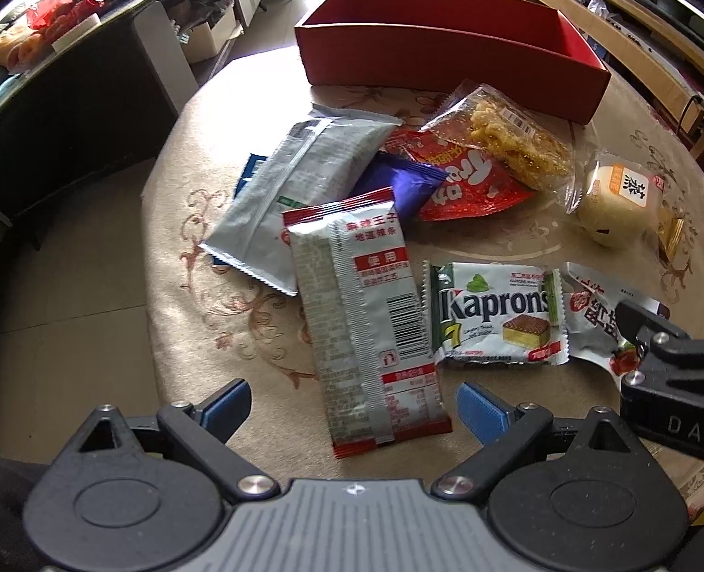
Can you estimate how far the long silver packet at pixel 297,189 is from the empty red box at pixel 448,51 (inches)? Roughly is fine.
Roughly 7 in
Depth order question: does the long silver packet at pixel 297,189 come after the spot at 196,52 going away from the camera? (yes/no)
No
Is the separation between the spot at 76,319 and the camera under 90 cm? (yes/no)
Yes
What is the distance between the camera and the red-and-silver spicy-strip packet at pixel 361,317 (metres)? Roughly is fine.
Roughly 0.16 m
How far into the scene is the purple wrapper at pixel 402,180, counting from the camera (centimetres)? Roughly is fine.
Roughly 20 cm
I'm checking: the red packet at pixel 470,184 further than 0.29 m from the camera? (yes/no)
No
